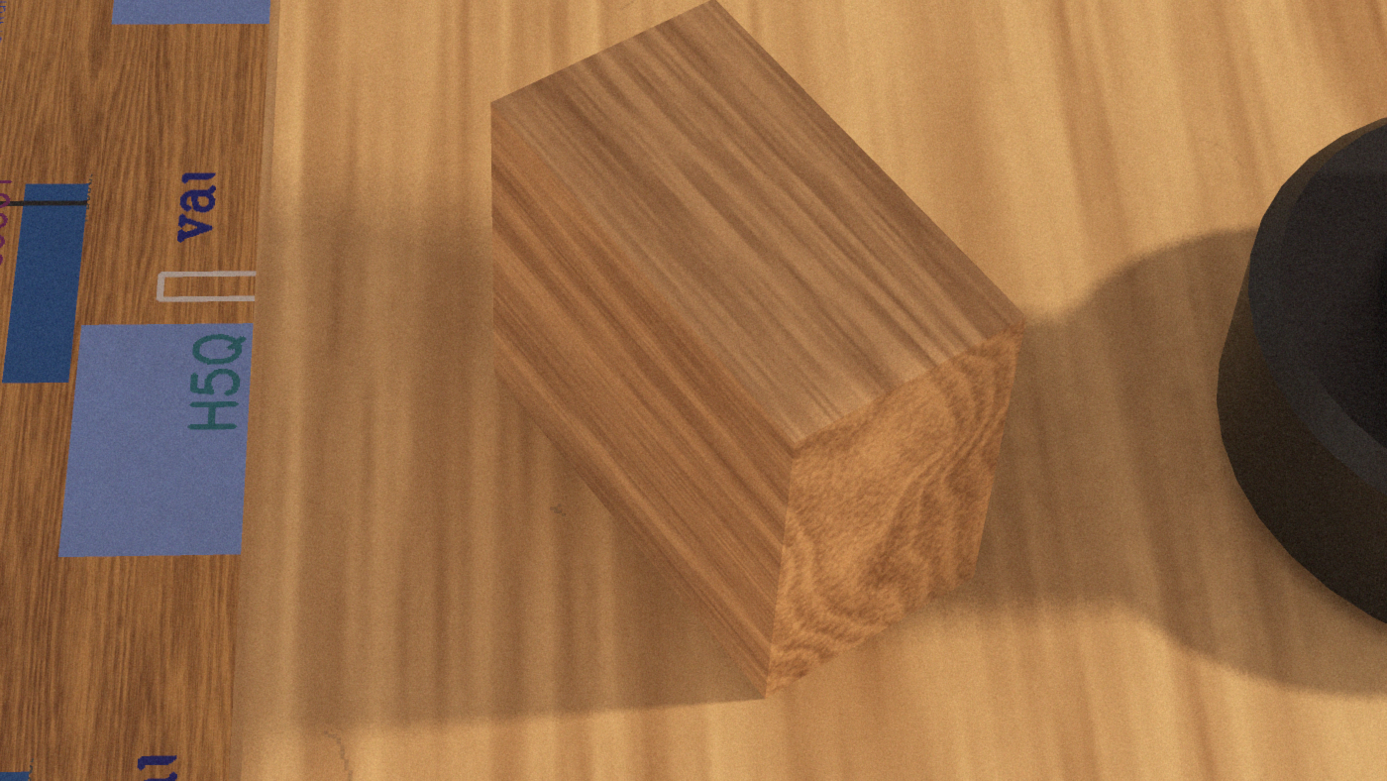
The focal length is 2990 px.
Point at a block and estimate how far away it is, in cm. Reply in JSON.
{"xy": [746, 341], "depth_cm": 40.8}
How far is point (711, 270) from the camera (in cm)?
41.5
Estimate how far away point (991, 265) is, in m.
0.502
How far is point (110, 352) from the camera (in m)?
1.260
